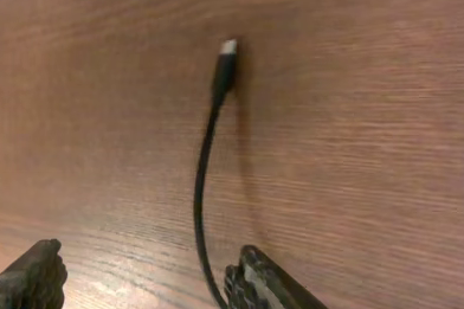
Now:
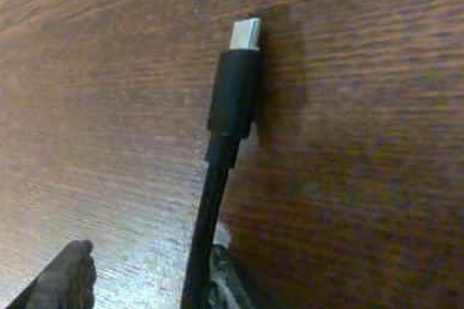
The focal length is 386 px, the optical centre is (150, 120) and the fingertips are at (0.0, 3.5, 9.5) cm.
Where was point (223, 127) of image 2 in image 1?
[219, 90]
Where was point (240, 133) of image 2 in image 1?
[228, 93]
